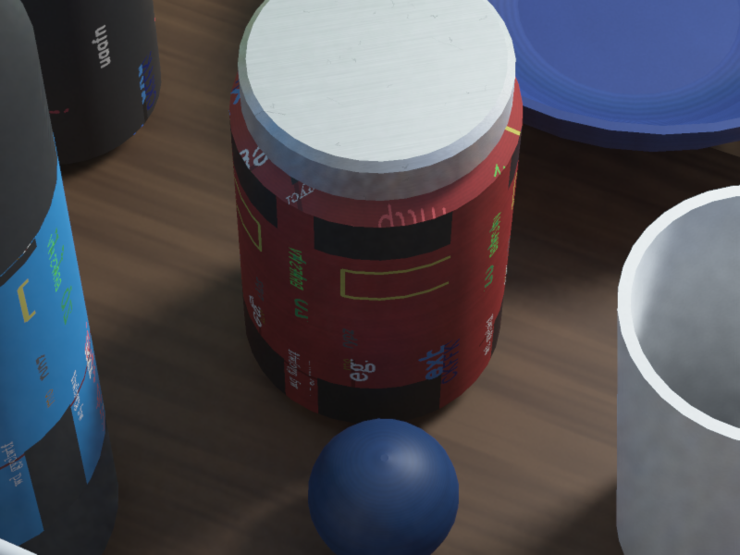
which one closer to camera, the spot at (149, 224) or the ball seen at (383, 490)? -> The ball seen at (383, 490)
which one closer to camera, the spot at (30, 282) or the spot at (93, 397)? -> The spot at (30, 282)
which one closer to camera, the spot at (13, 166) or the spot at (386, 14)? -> The spot at (13, 166)
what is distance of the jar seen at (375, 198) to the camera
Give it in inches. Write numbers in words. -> Twenty inches
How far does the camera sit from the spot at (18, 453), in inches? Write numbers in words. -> Twenty inches
